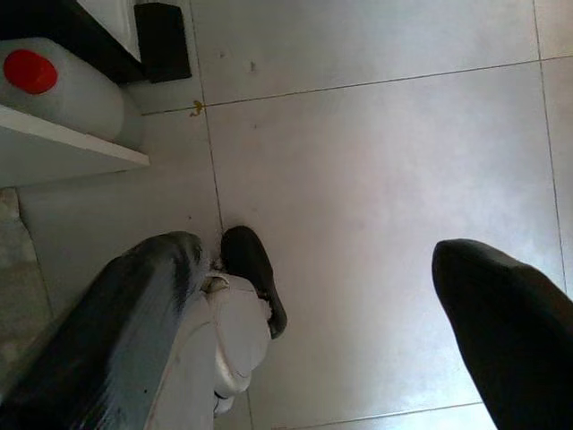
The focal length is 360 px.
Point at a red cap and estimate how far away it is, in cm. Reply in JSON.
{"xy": [54, 81], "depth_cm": 40.5}
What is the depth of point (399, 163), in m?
0.63
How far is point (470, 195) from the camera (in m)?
0.64
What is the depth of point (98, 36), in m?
0.45
